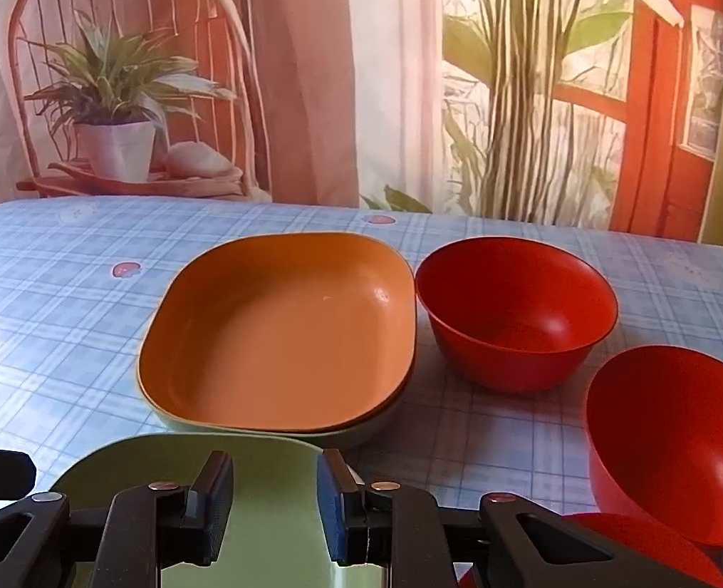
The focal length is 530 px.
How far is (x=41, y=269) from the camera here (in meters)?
0.430

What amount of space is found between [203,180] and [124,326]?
367 millimetres

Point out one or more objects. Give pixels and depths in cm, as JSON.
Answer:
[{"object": "green plate", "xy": [371, 427], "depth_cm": 24.9}, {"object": "orange plate", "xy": [293, 331], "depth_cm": 32.1}]

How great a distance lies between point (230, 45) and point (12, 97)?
415mm

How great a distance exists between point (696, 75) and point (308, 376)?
474 millimetres

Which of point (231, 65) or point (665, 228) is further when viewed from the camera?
point (231, 65)

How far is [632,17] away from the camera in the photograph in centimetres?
42.0

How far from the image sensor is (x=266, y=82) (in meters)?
0.576

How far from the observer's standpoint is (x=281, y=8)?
0.519 meters

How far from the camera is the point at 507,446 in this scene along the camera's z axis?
0.265 meters

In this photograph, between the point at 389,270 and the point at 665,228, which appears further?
the point at 665,228

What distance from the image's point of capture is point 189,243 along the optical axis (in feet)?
1.503

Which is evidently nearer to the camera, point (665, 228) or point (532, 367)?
point (532, 367)

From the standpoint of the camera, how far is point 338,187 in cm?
63.2

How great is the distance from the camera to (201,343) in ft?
1.023

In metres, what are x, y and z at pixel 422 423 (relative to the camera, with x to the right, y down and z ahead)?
(0.034, 0.069, 0.280)

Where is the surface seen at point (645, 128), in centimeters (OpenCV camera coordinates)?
(29.3, -17.0, 47.1)

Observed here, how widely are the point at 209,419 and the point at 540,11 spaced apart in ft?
1.532
